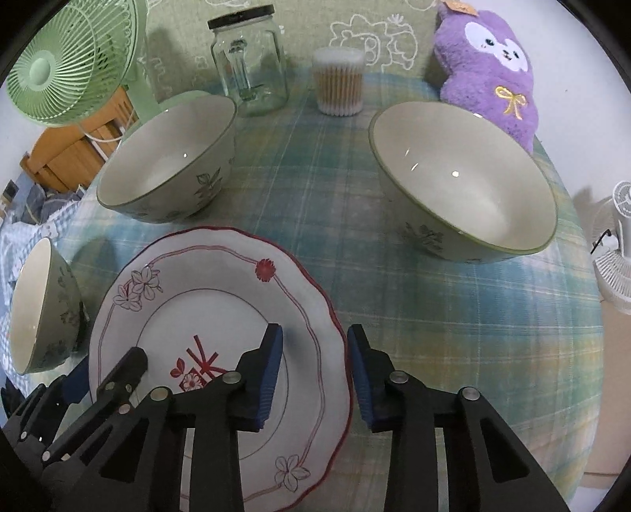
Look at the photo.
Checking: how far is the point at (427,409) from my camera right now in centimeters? 6.0
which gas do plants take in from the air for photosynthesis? carbon dioxide
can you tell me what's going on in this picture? a black two-fingered gripper is reaching over a table with a plaid cloth that holds bowls, a decorated plate, a glass jar, a tub of cotton swabs, a green fan and a purple plush toy.
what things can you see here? bowls, plate, glass jar, cotton swabs, fans, purple plush, plaid tablecloth
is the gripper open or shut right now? it's open
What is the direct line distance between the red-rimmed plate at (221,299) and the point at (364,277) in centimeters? 9.2
